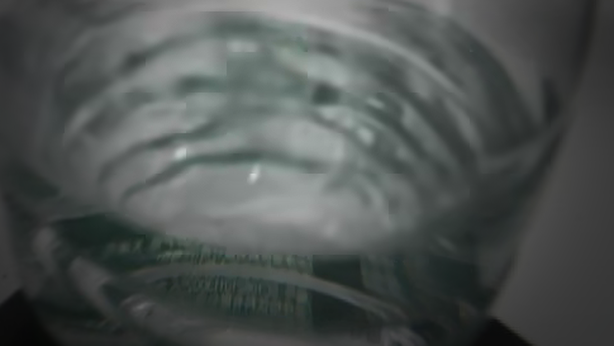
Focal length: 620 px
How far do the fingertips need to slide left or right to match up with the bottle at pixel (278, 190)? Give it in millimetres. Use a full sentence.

Seen from the wrist camera, the bottle at pixel (278, 190) is offset from the fingertips by 14 mm to the right.

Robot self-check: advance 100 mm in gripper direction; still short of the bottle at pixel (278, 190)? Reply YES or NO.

NO

